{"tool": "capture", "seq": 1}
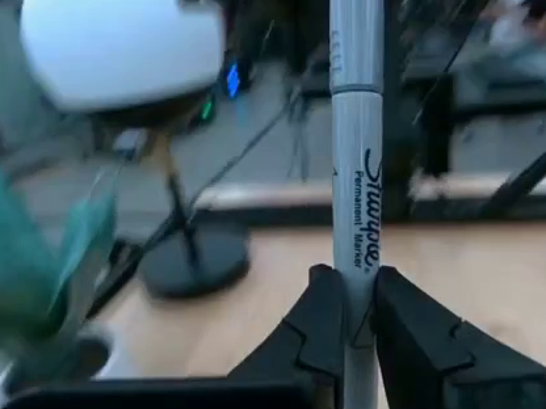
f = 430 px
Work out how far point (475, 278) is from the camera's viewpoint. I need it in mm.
478 mm
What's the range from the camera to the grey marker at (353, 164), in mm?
94 mm
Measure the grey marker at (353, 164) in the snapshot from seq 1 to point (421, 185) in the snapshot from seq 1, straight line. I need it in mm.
639 mm
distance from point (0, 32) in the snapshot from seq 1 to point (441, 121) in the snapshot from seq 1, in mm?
5904 mm
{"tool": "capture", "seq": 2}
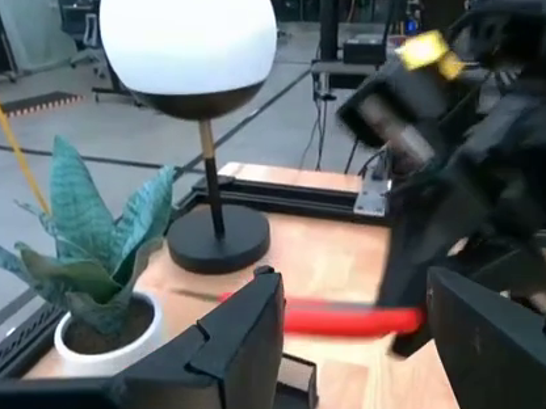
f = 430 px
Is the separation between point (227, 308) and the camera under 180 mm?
yes
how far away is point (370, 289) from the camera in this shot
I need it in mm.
550 mm
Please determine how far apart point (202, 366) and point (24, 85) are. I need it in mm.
6023 mm
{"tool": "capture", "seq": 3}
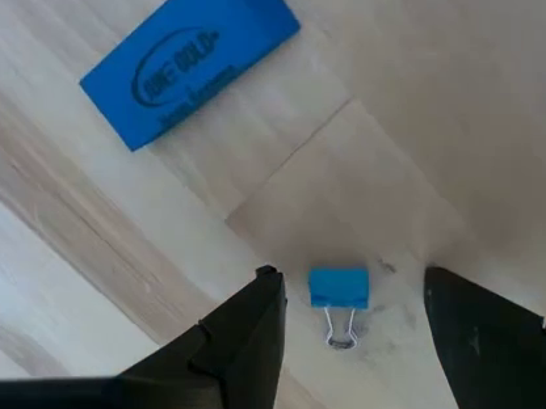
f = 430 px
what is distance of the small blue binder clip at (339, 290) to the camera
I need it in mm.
109 mm
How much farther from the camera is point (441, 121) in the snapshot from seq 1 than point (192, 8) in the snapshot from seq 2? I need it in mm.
538 mm
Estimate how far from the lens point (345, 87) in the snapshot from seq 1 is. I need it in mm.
94 mm
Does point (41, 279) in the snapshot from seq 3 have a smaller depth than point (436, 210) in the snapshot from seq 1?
yes
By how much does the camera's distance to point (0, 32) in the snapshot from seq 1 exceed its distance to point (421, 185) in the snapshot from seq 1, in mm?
4612 mm
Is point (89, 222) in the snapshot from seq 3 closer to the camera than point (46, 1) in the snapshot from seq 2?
yes
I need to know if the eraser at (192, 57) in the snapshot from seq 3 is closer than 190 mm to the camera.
yes
